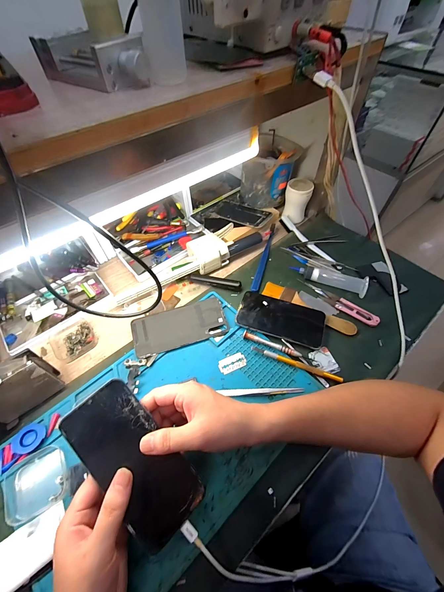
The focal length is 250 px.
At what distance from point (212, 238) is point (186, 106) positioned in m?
0.25

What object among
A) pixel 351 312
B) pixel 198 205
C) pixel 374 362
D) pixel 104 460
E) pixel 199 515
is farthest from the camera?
pixel 198 205

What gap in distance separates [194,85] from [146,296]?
323 millimetres

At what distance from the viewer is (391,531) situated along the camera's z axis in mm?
444

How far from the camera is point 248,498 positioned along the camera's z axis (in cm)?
29.3

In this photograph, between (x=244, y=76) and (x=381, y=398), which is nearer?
(x=244, y=76)

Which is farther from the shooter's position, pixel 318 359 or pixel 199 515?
pixel 318 359

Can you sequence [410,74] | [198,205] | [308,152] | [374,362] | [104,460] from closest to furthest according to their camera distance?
[104,460], [374,362], [308,152], [198,205], [410,74]

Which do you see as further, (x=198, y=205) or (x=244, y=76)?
(x=198, y=205)

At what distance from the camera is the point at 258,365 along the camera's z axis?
0.38 meters

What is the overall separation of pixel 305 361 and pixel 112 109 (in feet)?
1.25

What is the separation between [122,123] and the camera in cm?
20.9

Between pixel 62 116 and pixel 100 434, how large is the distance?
29.6 centimetres

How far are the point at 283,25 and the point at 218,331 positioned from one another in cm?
39.1

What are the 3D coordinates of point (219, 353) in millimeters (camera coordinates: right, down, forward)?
(-4, 91, 395)

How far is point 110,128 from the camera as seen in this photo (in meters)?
0.21

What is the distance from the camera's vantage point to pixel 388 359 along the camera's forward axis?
37.8 cm

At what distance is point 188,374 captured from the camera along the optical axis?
37.7 cm

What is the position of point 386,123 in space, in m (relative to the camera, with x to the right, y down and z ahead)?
(0.625, -0.655, 0.953)

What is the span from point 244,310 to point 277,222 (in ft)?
0.86

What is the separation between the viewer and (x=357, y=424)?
0.28 metres

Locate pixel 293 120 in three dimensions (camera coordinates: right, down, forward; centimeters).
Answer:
(15.3, -37.6, 53.6)

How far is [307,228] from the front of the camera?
1.852 feet
